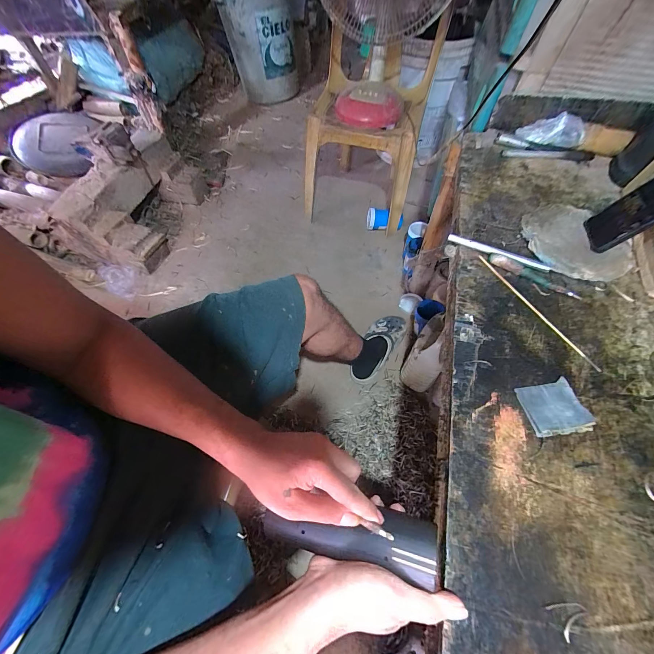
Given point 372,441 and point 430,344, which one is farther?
point 372,441

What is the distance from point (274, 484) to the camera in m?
0.268

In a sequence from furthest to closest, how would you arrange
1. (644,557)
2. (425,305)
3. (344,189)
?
(344,189), (425,305), (644,557)

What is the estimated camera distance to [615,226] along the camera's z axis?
17.88 inches

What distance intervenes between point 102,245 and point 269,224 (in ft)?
2.063

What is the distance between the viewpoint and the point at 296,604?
0.836ft

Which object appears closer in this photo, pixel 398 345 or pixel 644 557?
pixel 644 557

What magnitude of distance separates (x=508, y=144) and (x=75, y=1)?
158.7cm

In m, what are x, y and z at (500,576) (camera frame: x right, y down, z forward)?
(0.165, 0.237, 0.272)

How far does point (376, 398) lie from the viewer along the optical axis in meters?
0.891

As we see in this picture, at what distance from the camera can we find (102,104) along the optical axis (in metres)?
1.397

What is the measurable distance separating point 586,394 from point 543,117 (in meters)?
0.624

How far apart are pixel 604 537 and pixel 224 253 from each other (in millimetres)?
1268

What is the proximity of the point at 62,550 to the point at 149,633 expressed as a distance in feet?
0.365

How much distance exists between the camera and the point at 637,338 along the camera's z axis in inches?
15.96

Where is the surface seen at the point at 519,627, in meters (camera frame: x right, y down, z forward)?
(0.172, 0.267, 0.255)

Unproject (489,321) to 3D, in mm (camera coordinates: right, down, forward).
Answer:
(236, -8, 417)

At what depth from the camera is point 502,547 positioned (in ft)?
0.931

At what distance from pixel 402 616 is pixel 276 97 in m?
2.353

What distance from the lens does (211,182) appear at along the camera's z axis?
4.690 feet

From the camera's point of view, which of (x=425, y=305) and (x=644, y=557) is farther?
(x=425, y=305)

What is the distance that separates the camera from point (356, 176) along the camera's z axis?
1530 millimetres

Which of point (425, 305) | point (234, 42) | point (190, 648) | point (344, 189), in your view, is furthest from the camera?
point (234, 42)
